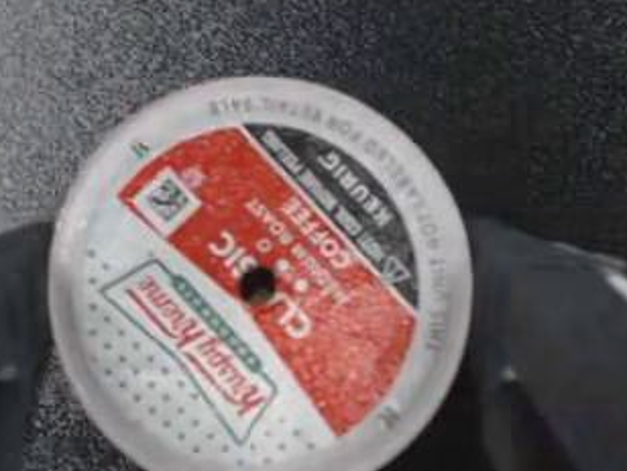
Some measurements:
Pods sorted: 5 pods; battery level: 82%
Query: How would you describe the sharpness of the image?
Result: The image is somewhat blurry, with the smaller printed text difficult to read.
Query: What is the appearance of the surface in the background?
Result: The background surface is dark, with a speckled grey texture visible in the lighter areas.
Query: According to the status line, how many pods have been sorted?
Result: 5 pods
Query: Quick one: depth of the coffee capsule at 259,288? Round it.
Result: 14 cm.
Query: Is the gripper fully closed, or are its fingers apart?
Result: The fingers are apart.
